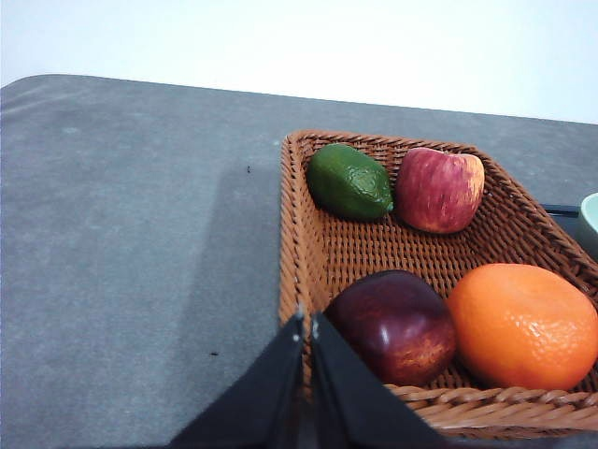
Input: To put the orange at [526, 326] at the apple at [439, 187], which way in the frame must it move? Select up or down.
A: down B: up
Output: B: up
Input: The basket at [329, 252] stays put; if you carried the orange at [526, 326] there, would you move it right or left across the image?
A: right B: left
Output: B: left
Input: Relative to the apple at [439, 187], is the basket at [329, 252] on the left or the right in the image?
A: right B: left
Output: B: left
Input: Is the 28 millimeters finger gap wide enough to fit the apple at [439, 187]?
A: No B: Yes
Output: A: No
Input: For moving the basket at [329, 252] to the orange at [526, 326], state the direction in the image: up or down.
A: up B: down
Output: B: down
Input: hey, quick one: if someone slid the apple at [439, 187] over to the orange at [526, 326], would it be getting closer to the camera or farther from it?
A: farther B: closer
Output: B: closer
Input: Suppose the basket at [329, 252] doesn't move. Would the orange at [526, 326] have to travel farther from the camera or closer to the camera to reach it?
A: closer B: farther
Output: B: farther
